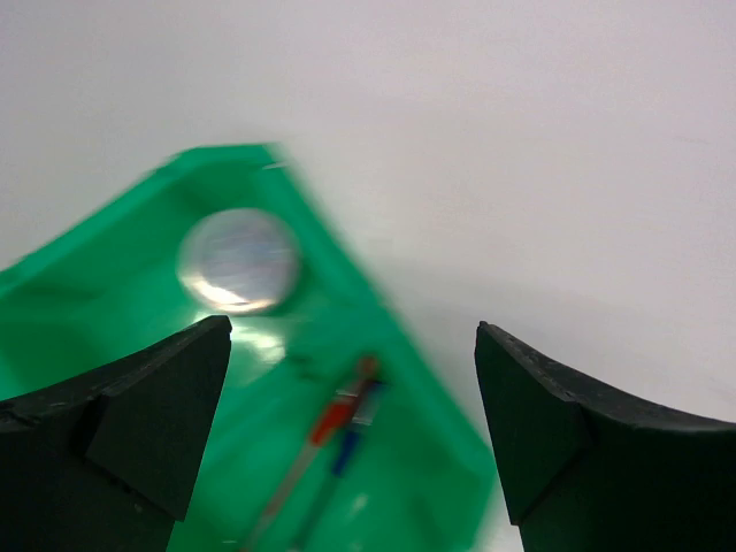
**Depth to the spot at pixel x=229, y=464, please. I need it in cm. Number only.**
28.3

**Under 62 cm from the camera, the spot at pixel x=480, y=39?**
Yes

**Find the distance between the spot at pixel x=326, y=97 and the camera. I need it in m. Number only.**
0.309

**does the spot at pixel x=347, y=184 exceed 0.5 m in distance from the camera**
No

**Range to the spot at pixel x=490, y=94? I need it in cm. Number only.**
31.2

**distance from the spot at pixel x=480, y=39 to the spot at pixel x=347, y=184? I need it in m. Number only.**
0.140

